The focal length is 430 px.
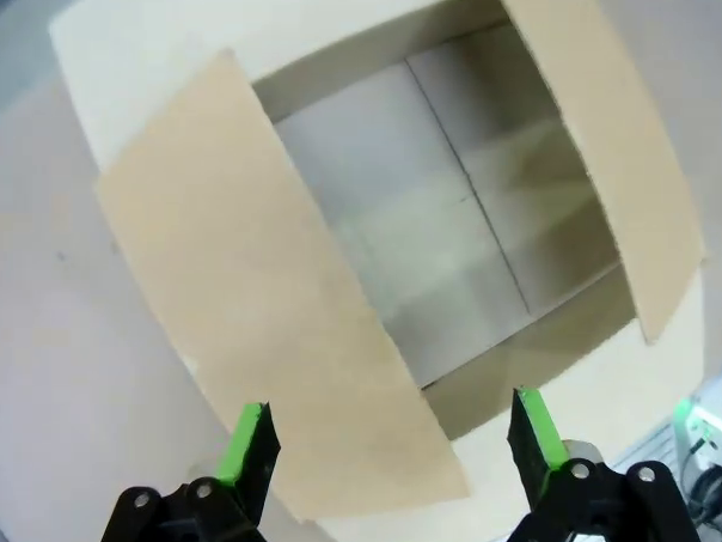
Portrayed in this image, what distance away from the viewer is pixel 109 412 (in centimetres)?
33.5

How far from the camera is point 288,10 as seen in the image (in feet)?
0.75

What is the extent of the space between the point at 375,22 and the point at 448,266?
198mm

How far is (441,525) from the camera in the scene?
0.29m

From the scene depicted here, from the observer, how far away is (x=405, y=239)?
34.5 centimetres

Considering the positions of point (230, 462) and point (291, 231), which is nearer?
point (230, 462)

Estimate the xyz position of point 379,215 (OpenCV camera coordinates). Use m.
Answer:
(0.015, -0.043, 0.341)

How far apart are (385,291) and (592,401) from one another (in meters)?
0.18

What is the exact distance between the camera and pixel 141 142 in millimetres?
206

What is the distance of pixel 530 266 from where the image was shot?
1.173 feet

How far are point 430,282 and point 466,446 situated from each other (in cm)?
13.6

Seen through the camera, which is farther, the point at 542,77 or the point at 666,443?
the point at 666,443

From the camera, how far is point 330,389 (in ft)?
0.69

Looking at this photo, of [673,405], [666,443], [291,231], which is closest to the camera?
[291,231]

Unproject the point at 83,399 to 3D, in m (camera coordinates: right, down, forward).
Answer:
(-0.257, 0.118, 0.332)

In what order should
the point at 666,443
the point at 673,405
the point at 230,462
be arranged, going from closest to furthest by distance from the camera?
the point at 230,462 → the point at 673,405 → the point at 666,443

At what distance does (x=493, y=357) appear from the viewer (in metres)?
0.34

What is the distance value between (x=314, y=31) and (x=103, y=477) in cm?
42.6

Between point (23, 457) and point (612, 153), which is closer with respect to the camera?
point (612, 153)

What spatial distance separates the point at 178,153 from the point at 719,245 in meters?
0.55

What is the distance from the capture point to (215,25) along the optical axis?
229mm

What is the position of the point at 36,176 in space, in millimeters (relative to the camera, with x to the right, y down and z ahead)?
(-296, -88, 311)

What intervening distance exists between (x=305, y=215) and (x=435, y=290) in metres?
0.18
